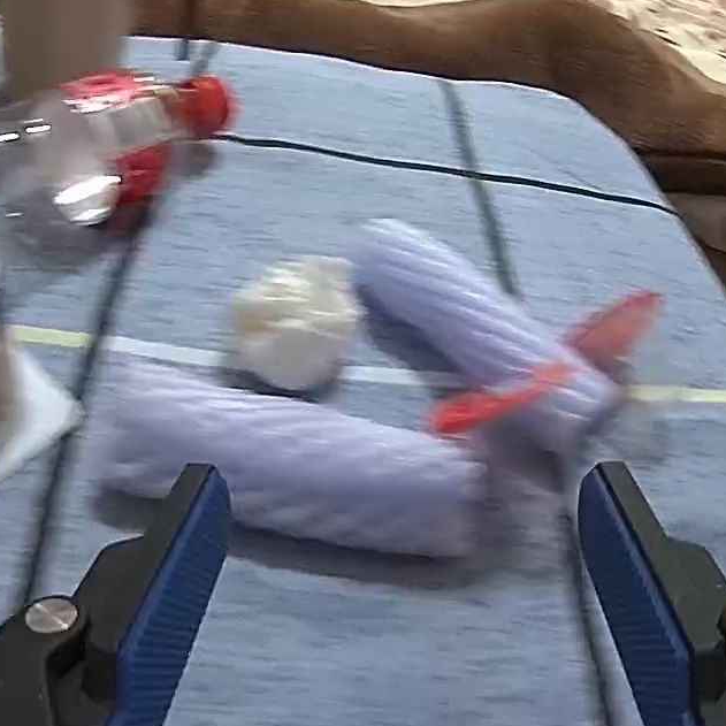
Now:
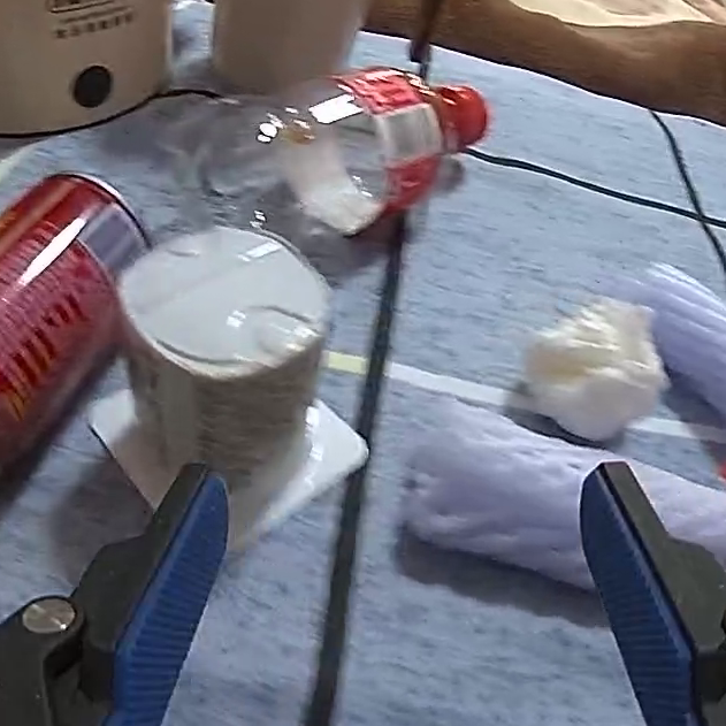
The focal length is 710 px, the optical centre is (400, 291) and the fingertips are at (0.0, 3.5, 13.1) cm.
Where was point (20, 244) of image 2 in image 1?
out of view
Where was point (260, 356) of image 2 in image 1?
out of view
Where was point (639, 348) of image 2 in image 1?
[330, 298]
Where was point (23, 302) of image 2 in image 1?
out of view
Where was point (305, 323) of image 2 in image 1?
out of view
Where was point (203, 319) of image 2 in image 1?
out of view
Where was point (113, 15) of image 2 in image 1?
out of view
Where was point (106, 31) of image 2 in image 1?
out of view
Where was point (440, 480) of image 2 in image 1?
[120, 432]
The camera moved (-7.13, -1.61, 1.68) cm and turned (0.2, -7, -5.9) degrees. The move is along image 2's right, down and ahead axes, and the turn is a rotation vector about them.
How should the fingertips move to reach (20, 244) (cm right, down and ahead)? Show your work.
Match in image 1: out of view, so can't triangulate
Depth ≈ 16.9 cm
Right of the camera ≈ -10.1 cm
Down from the camera ≈ -1.3 cm
From the fingertips = (right, down, depth) - fingertips = (-10.1, -1.3, 16.9) - (0.0, 3.5, 13.1) = (-10.1, -4.8, 3.8) cm
Between the fingers? no
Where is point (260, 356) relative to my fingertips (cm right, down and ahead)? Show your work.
Match in image 1: out of view, so can't triangulate
Depth ≈ 14.8 cm
Right of the camera = (x - centre x) · depth / focal length = (260 - 400) · 14.8 / 710 = -2.9 cm
Down from the camera = (y - centre y) · depth / focal length = (356 - 291) · 14.8 / 710 = 1.4 cm
From the fingertips = (right, down, depth) - fingertips = (-2.9, 1.4, 14.8) - (0.0, 3.5, 13.1) = (-2.9, -2.1, 1.7) cm
Between the fingers? no
